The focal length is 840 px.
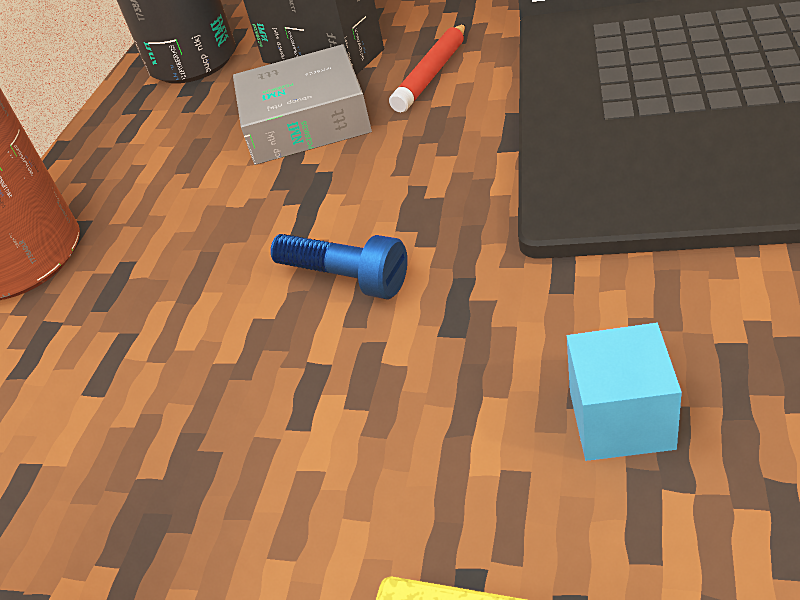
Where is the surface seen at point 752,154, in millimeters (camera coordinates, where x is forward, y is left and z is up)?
(429, -180, 74)

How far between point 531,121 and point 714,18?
0.496 ft

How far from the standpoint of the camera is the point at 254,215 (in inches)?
19.23

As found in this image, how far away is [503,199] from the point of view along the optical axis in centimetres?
45.8

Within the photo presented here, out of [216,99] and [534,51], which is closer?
[534,51]

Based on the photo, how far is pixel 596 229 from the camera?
40.9 centimetres

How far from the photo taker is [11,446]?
39.2cm

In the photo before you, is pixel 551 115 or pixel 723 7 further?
pixel 723 7

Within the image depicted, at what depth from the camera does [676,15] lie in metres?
0.54

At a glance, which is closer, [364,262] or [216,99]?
[364,262]

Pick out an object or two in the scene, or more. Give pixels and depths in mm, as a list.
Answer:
- cube (623, 392): 308 mm
- marker (426, 69): 550 mm

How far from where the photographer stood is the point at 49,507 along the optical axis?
0.36 metres

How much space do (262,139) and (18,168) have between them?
0.14 metres

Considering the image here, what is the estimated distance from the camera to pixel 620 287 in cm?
39.5

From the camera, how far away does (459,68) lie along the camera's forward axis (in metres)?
0.57

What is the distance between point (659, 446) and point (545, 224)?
0.14m

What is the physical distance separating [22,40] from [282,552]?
2693mm

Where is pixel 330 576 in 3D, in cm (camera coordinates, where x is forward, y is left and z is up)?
(31.5, 2.6, -10.4)
